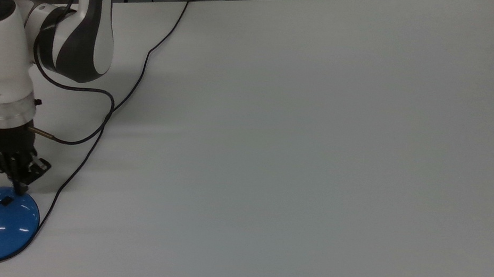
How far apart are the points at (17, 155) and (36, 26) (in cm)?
22.0
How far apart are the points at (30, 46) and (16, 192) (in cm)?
28.7
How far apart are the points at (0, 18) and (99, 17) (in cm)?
13.5
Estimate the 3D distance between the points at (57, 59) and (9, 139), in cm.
15.1
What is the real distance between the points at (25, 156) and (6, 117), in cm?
9.5
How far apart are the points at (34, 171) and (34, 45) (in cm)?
21.5
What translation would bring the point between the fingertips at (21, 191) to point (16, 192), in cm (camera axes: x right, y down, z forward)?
-0.5, 0.2, -1.1
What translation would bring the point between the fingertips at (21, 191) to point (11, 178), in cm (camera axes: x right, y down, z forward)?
0.0, -2.4, -3.8
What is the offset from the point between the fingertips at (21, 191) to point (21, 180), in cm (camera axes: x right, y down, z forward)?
1.7, -2.0, -3.8
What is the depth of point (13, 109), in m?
0.692
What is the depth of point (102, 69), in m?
0.722
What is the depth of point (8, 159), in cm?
79.6
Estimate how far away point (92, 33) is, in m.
0.684
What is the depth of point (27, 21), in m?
0.684
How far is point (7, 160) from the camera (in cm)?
80.1
